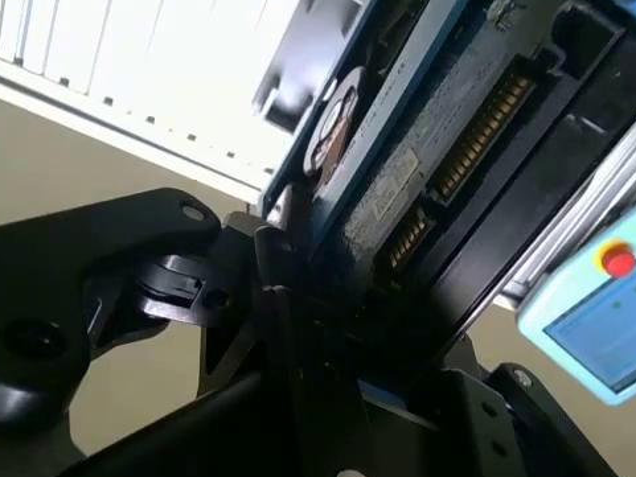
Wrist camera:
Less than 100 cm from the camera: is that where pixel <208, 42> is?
Yep

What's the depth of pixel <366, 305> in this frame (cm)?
11.3 cm

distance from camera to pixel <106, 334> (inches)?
3.7 in

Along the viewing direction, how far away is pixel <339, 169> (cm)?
14.2 cm

